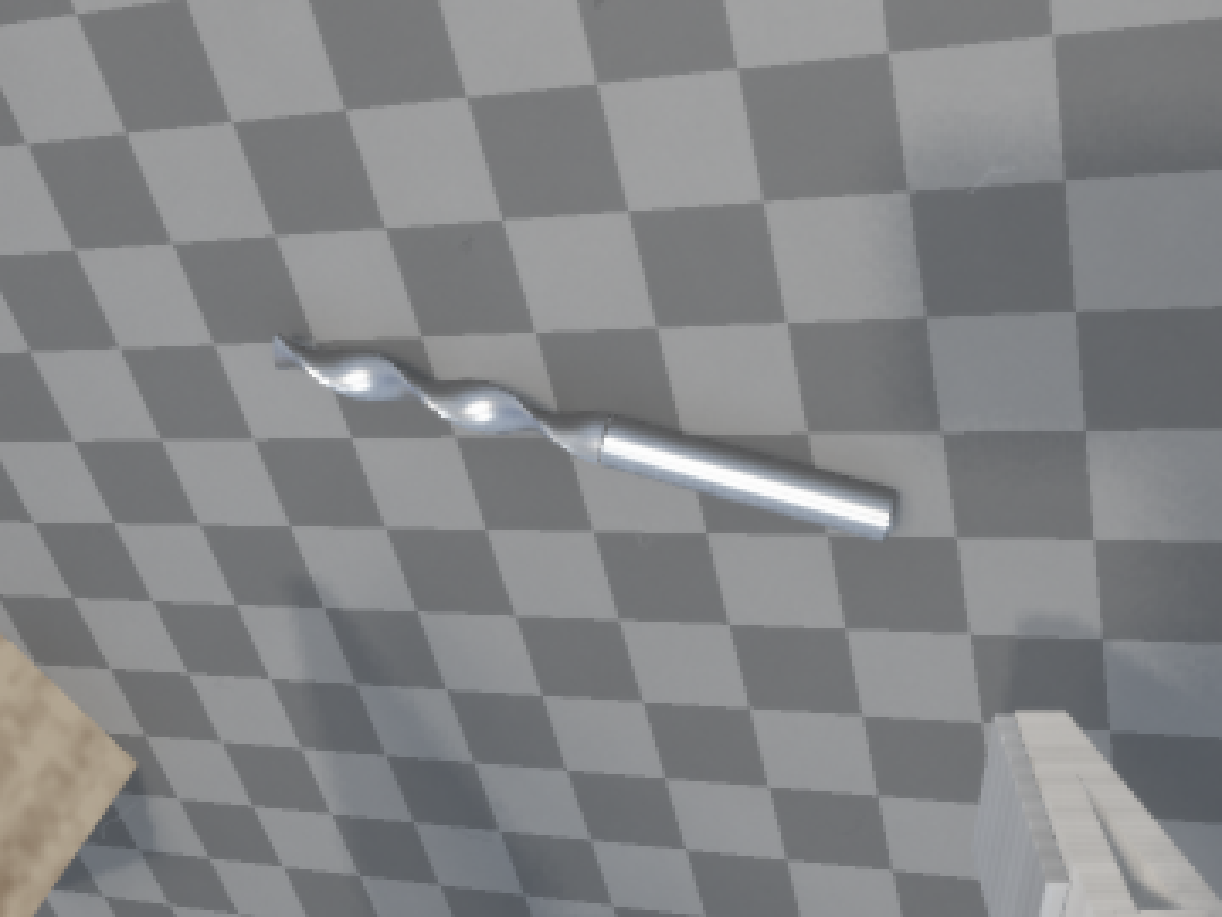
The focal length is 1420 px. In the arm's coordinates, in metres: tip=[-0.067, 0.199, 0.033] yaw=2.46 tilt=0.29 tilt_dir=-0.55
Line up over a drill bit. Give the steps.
Drill bit: at (616, 443)
Spot straight below the gripper: (608, 464)
Gap right in the picture ≈ 0.001 m
Gap up in the picture ≈ 0.002 m
Picture right, in the arm's axes = (cos(yaw), sin(yaw)) = (cos(2.46), sin(2.46)) = (-0.777, 0.630)
Picture up, in the arm's axes = (-sin(yaw), cos(yaw)) = (-0.630, -0.777)
Move = gap right * picture right + gap up * picture up = 0.001 * (-0.777, 0.630) + 0.002 * (-0.630, -0.777) = (-0.002, -0.001) m
Target = tip + move = (-0.067, 0.199) + (-0.002, -0.001) = (-0.069, 0.198) m
Length of the move = sqrt((-0.002)^2 + (-0.001)^2) = 0.002 m
Lined up to begin with (within 0.02 m)? 0.002 < 0.02, so yes
